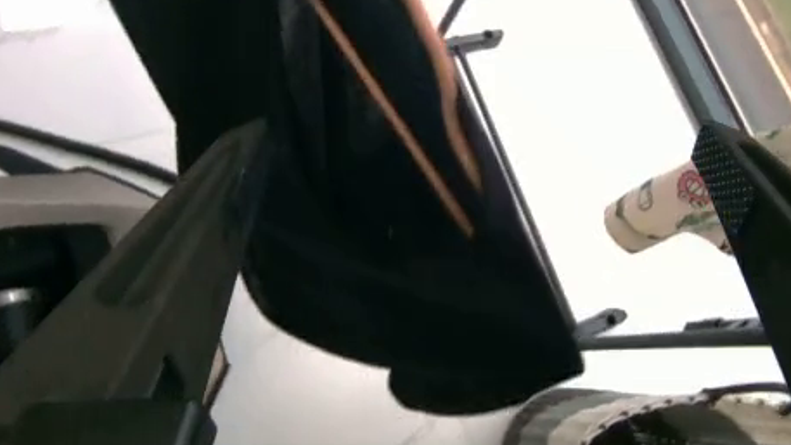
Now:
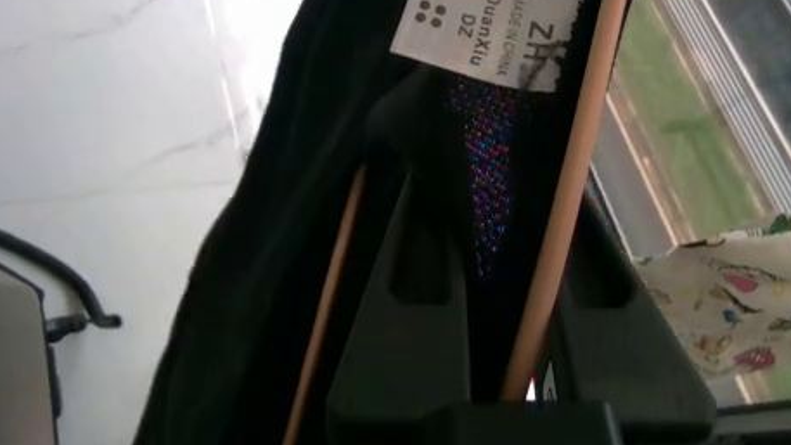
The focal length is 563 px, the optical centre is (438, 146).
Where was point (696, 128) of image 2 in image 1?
out of view
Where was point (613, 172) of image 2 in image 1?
[725, 42]
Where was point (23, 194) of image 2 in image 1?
[151, 127]
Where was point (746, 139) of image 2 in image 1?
out of view
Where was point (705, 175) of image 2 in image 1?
out of view
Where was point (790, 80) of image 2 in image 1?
out of view
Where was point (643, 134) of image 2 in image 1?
out of view
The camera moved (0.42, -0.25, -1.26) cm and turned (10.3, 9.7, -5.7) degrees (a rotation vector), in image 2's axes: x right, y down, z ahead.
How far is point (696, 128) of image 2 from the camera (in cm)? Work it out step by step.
Match in image 1: out of view, so can't triangulate
Depth by eye ≈ 135.0 cm
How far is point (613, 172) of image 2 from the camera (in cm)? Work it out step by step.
Match in image 1: (725, 42)
Lens distortion: small
With the camera's turn undone = (725, 42) rotated by (-10.3, -9.7, 5.7) degrees = (614, 170)
Parallax in y = 170 - 172 = -2 px, too small to triangulate
Depth by eye ≈ 155.0 cm
